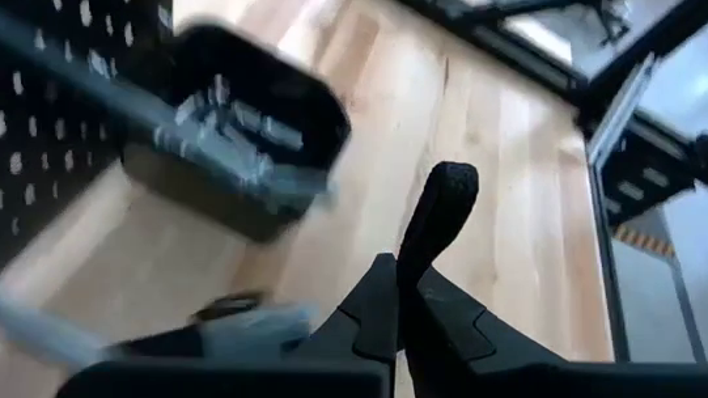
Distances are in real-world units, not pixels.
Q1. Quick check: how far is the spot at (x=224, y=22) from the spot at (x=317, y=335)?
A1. About 41.4 cm, straight-line.

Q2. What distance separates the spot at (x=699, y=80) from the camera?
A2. That's 321.9 cm.

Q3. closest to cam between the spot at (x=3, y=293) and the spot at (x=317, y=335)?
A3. The nearer one is the spot at (x=317, y=335).

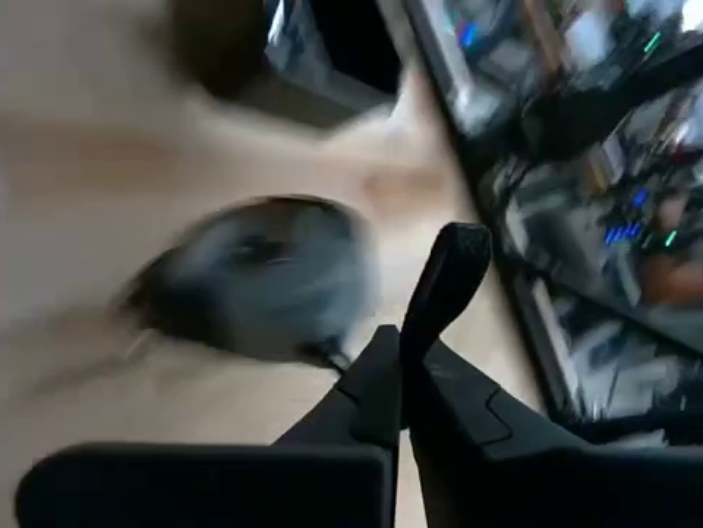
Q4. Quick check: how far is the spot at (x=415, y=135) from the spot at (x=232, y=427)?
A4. About 37.5 cm, straight-line.

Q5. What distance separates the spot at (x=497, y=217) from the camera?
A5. That's 58.1 cm.

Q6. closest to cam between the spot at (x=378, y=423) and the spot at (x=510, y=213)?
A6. The nearer one is the spot at (x=378, y=423).

